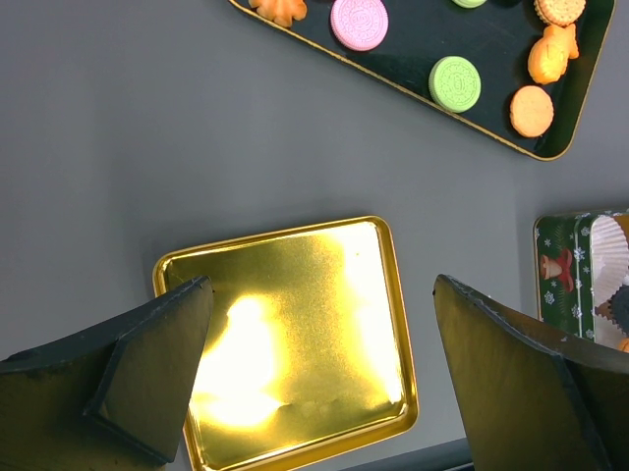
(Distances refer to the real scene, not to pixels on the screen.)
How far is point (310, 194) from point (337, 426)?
0.602ft

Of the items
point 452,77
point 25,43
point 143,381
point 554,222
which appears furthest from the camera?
point 554,222

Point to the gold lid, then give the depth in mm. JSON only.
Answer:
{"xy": [324, 384], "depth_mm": 298}

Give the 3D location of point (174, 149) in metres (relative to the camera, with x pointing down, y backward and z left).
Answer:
(-0.060, -0.266, 0.101)

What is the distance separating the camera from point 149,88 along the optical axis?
0.260 meters

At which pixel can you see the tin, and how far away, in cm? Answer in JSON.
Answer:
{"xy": [562, 257], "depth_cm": 31.7}

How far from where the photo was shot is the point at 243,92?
276mm

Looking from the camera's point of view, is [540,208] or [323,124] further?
[540,208]

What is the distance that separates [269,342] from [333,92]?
19.6 cm

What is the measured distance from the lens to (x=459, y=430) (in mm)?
334

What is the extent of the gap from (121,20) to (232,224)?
155mm

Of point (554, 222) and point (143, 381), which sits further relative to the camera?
point (554, 222)

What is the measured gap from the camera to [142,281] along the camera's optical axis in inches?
10.37

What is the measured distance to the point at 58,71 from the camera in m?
0.246

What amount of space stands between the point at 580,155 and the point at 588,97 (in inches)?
2.16

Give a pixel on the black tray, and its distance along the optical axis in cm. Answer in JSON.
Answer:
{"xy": [413, 40], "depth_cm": 30.5}

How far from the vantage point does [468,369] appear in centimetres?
11.4

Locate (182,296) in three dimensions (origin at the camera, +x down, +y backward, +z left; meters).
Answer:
(0.019, -0.120, 0.043)

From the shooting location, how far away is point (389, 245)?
11.86 inches

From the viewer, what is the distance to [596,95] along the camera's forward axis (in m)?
0.357
